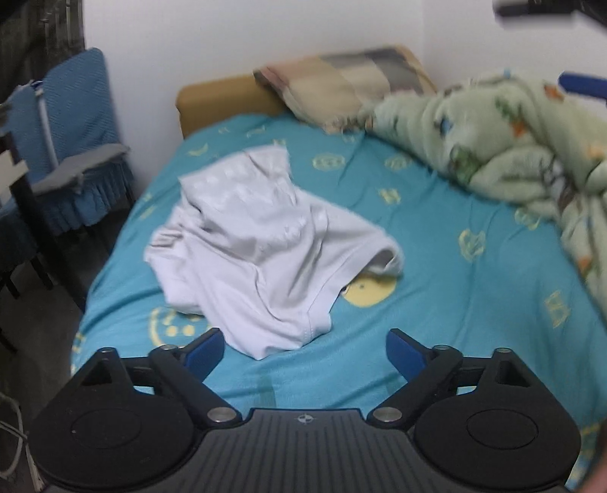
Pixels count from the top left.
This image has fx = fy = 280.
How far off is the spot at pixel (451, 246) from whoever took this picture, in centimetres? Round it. 37 centimetres from the camera.
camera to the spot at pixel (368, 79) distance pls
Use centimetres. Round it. Maybe 85 centimetres.
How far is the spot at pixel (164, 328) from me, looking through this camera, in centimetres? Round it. The depth is 27 centimetres.
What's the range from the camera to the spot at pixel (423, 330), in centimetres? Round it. 25 centimetres.
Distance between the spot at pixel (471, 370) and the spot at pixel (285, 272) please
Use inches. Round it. My estimate is 8 inches.
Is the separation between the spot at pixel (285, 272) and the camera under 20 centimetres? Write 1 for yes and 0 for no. 0
